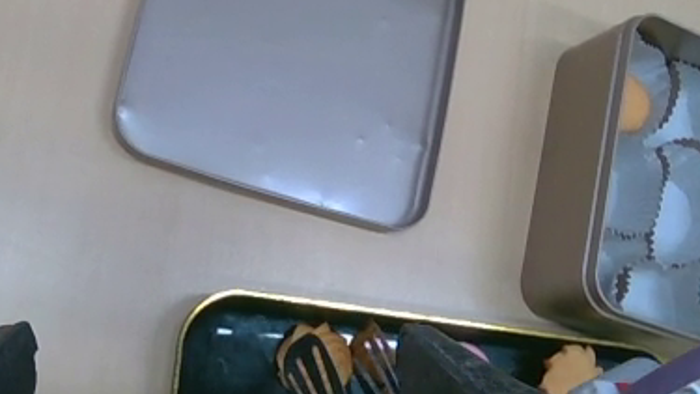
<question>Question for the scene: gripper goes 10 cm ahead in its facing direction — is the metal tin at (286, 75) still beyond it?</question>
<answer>yep</answer>
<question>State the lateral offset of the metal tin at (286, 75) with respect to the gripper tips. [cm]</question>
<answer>I'd say 3.1 cm right.</answer>
